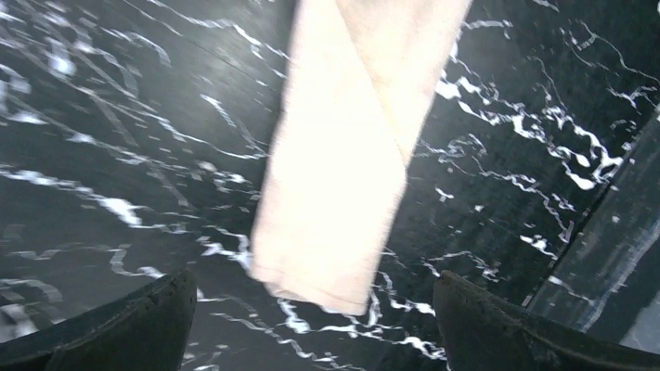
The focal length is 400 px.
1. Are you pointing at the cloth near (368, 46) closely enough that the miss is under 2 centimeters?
No
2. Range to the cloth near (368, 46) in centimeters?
Estimated at 25.3 centimeters.
